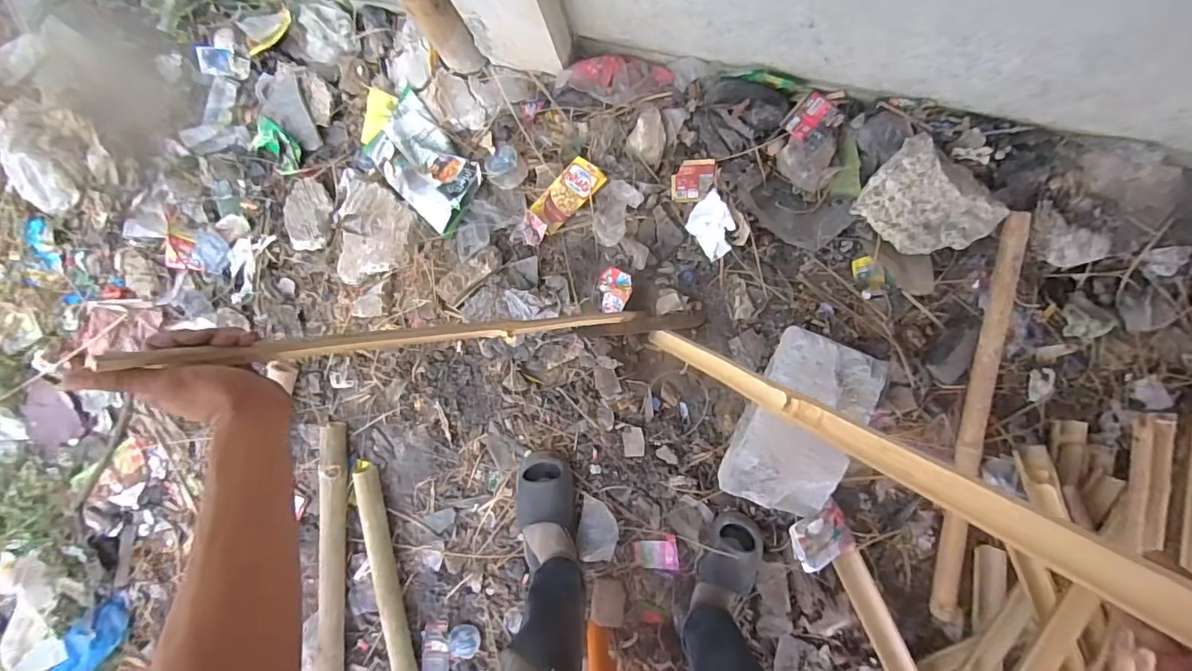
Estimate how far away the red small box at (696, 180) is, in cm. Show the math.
Endpoints: (671, 176), (716, 176)
Physical size ≈ 9.3 cm
Apparent size = 716 − 671 = 45 px
Focal length ≈ 520 px
Depth = focal length × physical size / apparent size = 520 × 9.3 / 45 = 107.5 cm
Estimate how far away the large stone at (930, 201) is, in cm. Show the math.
Endpoints: (894, 153), (989, 235)
Physical size ≈ 23.5 cm
Apparent size = √((989 − 894)² + (235 − 153)²) = 125 px
Depth = focal length × physical size / apparent size = 520 × 23.5 / 125 = 97.8 cm
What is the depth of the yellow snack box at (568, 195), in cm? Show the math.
Endpoints: (533, 228), (596, 165)
Physical size ≈ 18.6 cm
Apparent size = √((596 − 533)² + (228 − 165)²) = 89 px
Depth = focal length × physical size / apparent size = 520 × 18.6 / 89 = 108.7 cm
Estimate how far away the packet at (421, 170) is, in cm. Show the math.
Endpoints: (369, 90), (469, 201)
Physical size ≈ 32.0 cm
Apparent size = √((469 − 369)² + (201 − 90)²) = 149 px
Depth = focal length × physical size / apparent size = 520 × 32.0 / 149 = 111.7 cm
